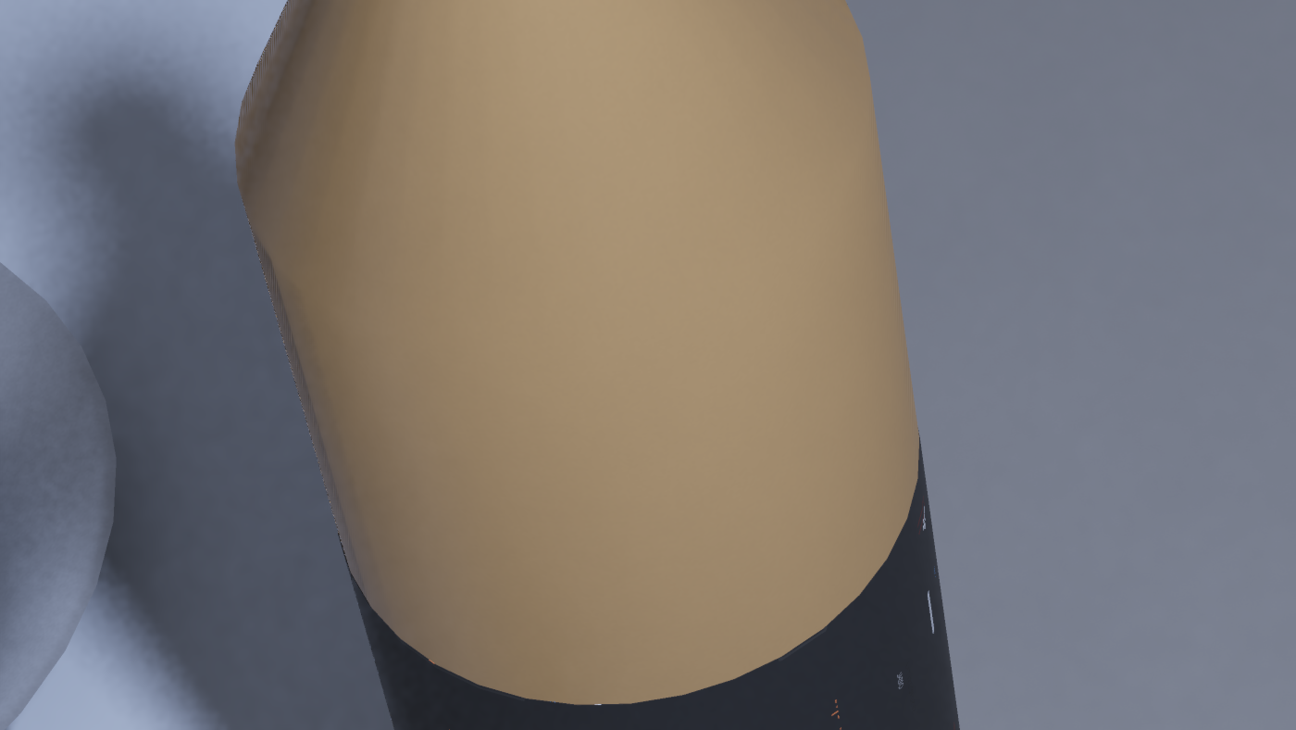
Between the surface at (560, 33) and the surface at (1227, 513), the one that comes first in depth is the surface at (560, 33).
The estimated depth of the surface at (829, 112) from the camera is 634 mm.
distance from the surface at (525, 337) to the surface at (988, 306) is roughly 1237 mm
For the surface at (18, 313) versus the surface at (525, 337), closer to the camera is the surface at (525, 337).
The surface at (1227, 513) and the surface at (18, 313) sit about 904 mm from each other.
